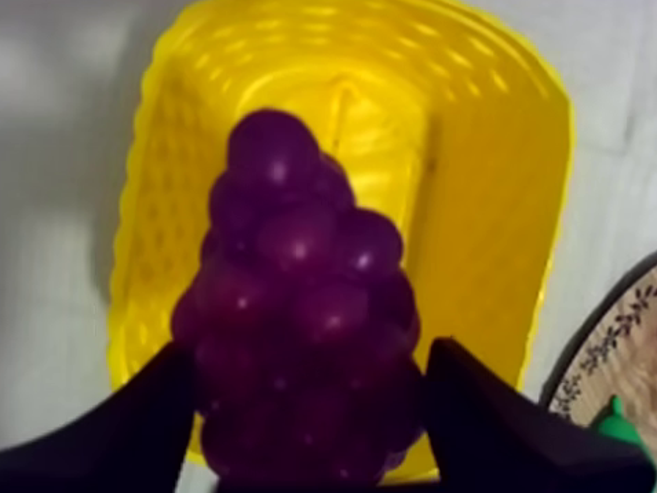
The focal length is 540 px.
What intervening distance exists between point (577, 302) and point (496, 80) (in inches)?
7.20

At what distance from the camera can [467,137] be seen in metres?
0.300

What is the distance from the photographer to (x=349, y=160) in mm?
324

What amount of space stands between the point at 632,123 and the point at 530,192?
0.546 ft

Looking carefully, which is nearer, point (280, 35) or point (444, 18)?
point (444, 18)

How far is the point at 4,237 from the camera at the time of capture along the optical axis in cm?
32.0

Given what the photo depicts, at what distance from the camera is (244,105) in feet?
1.021

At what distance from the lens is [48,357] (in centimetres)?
33.4

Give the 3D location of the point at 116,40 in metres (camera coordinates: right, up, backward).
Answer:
(-0.135, 0.134, -0.306)

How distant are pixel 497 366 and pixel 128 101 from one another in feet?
0.875

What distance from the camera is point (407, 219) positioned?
1.092ft

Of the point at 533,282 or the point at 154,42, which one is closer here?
the point at 533,282

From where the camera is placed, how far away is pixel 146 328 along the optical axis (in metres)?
0.239

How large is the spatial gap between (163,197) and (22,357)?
0.199 meters

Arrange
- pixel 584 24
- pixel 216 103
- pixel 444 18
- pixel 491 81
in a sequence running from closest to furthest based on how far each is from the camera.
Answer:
pixel 444 18 → pixel 491 81 → pixel 216 103 → pixel 584 24

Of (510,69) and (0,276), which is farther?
(0,276)

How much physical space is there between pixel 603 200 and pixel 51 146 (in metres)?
0.381

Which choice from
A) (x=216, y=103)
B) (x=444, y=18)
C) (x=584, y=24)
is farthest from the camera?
(x=584, y=24)

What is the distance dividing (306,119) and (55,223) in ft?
0.586

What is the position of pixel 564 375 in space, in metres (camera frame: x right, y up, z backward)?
(0.171, -0.092, -0.351)

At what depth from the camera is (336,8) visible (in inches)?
9.36

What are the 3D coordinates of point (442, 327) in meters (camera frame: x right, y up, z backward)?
(0.067, -0.047, -0.306)

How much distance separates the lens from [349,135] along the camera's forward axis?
1.056ft
